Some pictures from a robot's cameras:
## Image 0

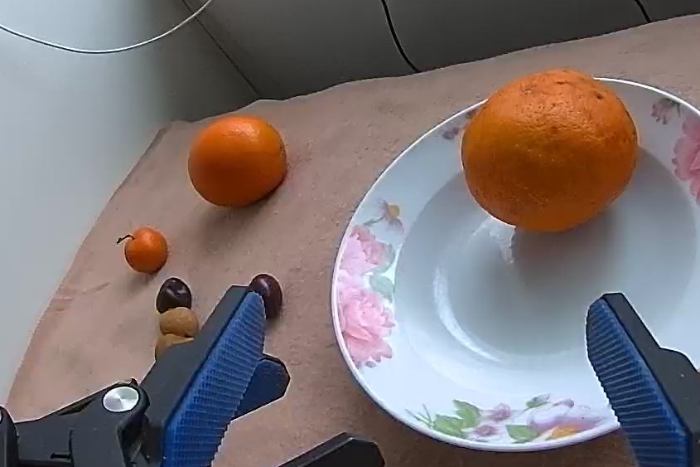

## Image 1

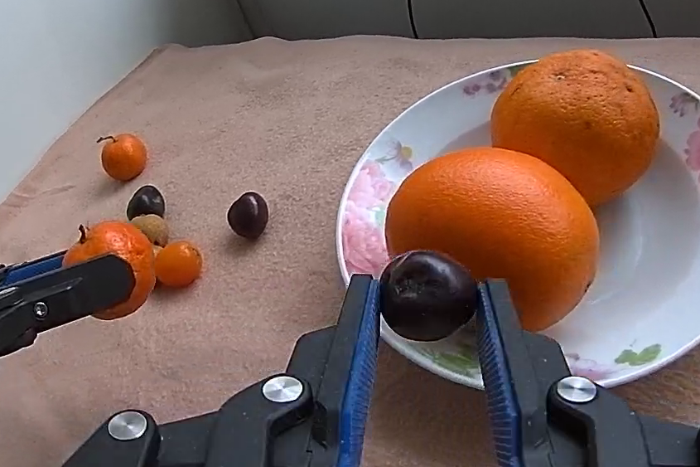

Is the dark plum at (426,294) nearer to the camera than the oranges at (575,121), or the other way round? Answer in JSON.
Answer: {"estimate": "dark plum"}
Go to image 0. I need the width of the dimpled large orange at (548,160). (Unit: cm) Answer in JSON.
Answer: {"estimate_cm": 7.0}
